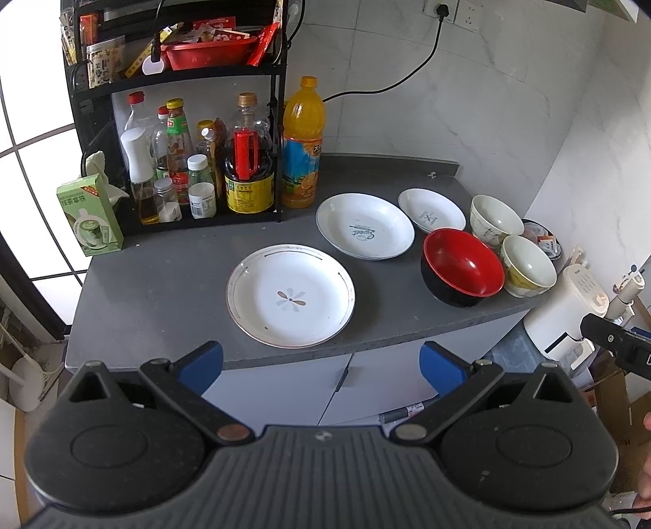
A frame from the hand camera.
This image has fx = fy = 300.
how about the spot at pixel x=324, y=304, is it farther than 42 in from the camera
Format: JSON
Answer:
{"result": false}
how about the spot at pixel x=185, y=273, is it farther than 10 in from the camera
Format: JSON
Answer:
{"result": true}
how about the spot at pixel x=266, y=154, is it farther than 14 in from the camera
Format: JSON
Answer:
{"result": true}
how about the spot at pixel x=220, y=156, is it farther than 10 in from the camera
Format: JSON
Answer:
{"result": true}
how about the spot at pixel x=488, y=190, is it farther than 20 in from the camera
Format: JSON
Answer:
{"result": true}
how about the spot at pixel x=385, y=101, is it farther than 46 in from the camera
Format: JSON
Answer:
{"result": false}
